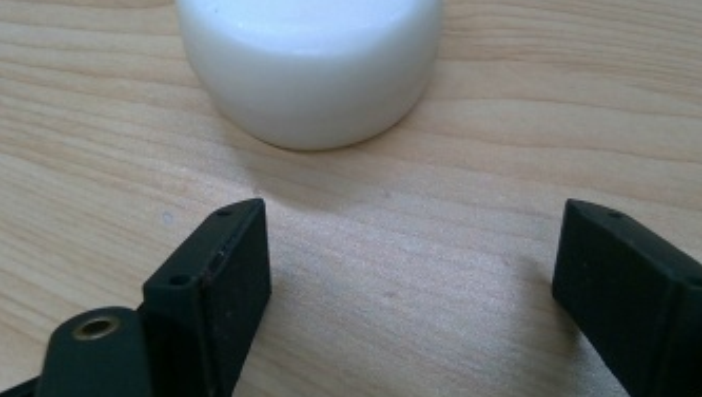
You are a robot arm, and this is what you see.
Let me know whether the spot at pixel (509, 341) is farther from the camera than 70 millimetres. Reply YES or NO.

YES

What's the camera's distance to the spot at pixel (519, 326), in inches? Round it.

4 inches

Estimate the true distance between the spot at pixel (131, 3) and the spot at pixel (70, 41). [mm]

24 millimetres

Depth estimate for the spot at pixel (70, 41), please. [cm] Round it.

15 centimetres

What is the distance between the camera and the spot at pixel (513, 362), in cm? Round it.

10 centimetres

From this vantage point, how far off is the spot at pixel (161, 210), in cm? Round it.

12 centimetres

